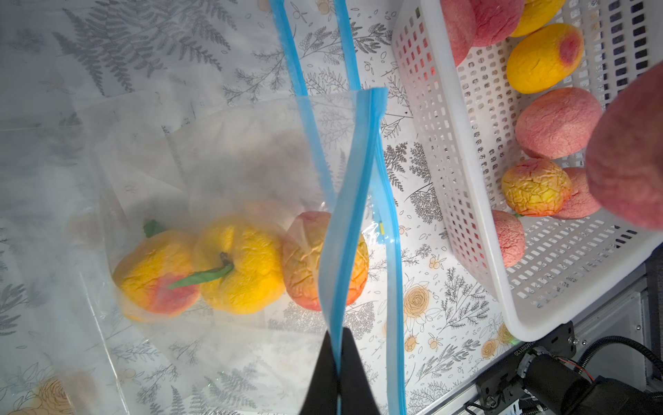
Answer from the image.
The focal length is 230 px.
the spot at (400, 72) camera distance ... 25.9 centimetres.
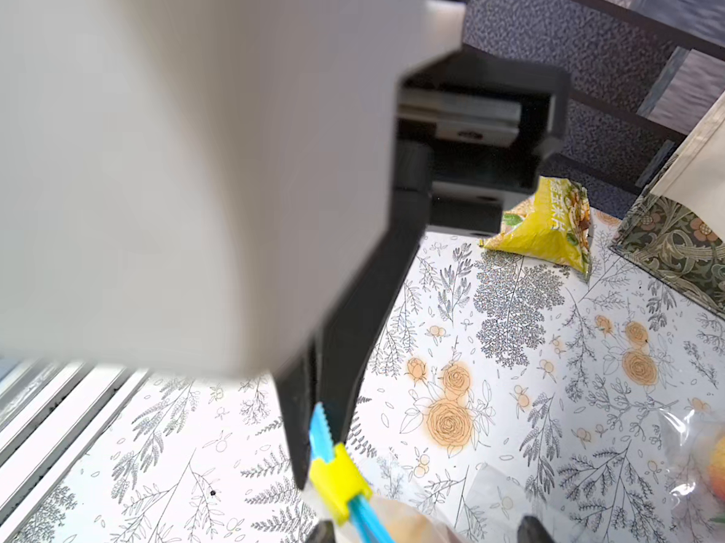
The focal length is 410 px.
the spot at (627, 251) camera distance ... 48.1 centimetres.
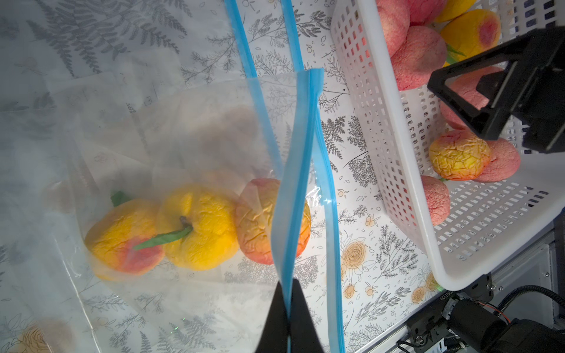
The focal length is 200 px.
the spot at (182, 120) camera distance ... 21.2 centimetres.
